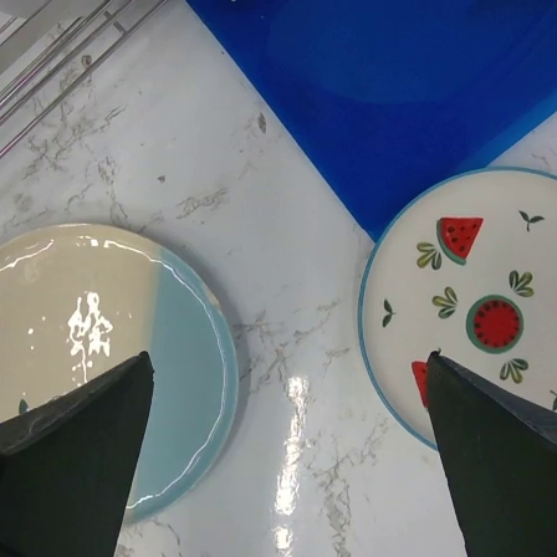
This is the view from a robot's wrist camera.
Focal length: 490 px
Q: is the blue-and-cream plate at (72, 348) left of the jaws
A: yes
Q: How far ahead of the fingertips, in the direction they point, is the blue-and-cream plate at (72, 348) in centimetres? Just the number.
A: 11.3
